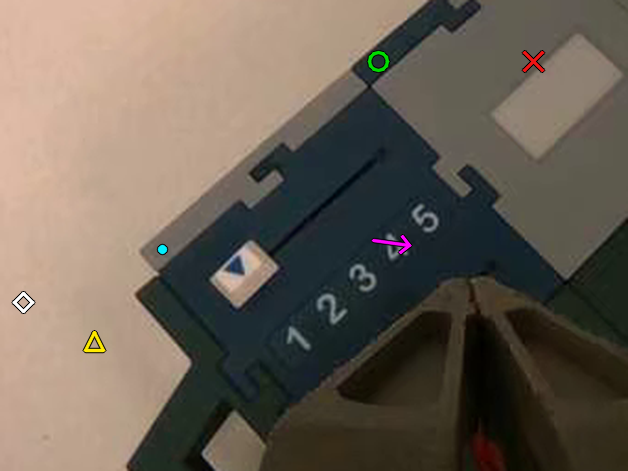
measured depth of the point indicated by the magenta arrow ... 280 mm
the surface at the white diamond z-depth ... 379 mm
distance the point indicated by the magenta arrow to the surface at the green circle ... 71 mm
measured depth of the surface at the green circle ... 296 mm
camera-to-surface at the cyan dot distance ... 287 mm
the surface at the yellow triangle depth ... 373 mm
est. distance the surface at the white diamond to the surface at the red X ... 247 mm
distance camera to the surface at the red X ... 290 mm
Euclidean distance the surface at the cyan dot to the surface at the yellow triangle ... 106 mm
